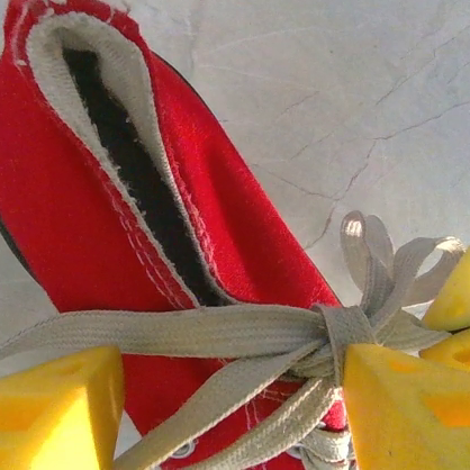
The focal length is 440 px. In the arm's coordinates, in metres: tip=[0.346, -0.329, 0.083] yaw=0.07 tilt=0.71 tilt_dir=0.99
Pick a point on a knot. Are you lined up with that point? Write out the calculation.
Knot: pixel (343, 330)
Going straight down, the gripper lands at: (233, 368)
Gap right in the picture ≈ 0.021 m
Gap up in the picture ≈ 0.009 m
Picture right, in the arm's axes = (cos(yaw), sin(yaw)) = (cos(0.07), sin(0.07)) = (0.998, 0.070)
Picture up, in the arm's axes = (-sin(yaw), cos(yaw)) = (-0.070, 0.998)
Move = gap right · picture right + gap up · picture up = 0.021 · (0.998, 0.070) + 0.009 · (-0.070, 0.998) = (0.020, 0.010) m
Target = tip + move = (0.346, -0.329) + (0.020, 0.010) = (0.366, -0.319) m
Length of the move = √(0.020² + 0.010²) = 0.022 m
Lined up (within 0.02 m)? 0.022 ≥ 0.02, so no
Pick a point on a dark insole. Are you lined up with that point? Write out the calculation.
Dark insole: pixel (135, 178)
Going straight down, the gripper lands at: (233, 368)
Gap right in the picture ≈ -0.021 m
Gap up in the picture ≈ 0.039 m
Picture right, in the arm's axes = (cos(yaw), sin(yaw)) = (cos(0.07), sin(0.07)) = (0.998, 0.070)
Picture up, in the arm's axes = (-sin(yaw), cos(yaw)) = (-0.070, 0.998)
Move = gap right · picture right + gap up · picture up = -0.021 · (0.998, 0.070) + 0.039 · (-0.070, 0.998) = (-0.024, 0.037) m
Target = tip + move = (0.346, -0.329) + (-0.024, 0.037) = (0.322, -0.292) m
Length of the move = √((-0.024)² + 0.037²) = 0.044 m
Lined up (within 0.02 m)? 0.044 ≥ 0.02, so no
